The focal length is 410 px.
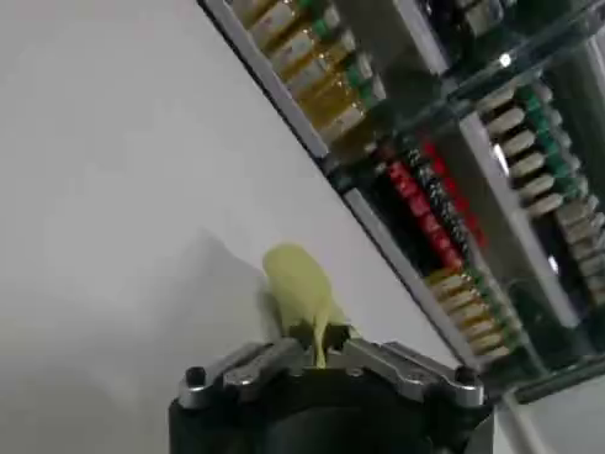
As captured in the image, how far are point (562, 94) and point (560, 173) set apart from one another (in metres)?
0.28

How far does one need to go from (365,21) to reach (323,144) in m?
0.45

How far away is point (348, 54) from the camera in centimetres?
102.2

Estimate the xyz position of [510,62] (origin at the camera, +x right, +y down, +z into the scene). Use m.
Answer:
(0.451, -0.356, 0.890)

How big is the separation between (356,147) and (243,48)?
1.168 feet

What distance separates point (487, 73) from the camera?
0.90m

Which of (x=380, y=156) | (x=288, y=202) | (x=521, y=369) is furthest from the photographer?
(x=521, y=369)

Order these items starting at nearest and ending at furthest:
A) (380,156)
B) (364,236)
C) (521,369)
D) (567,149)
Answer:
(364,236)
(380,156)
(567,149)
(521,369)

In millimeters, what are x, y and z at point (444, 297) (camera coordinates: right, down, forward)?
(458, 229, 1321)

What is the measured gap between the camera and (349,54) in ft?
3.38

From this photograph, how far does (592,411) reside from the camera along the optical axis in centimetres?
232.5

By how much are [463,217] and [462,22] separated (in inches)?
20.58

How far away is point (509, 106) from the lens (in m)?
1.08

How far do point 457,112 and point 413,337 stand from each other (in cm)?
59.5

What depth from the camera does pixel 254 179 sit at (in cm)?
36.7

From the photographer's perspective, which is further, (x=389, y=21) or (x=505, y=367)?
(x=505, y=367)

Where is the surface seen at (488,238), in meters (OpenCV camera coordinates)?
(0.714, 0.045, 1.574)

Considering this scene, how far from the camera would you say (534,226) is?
1.25m

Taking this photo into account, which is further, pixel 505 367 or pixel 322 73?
pixel 505 367

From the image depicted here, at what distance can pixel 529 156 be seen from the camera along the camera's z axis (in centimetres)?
113.1

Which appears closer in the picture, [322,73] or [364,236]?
[364,236]

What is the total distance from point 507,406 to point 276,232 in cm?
126.3

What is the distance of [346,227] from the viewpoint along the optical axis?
1.839 feet
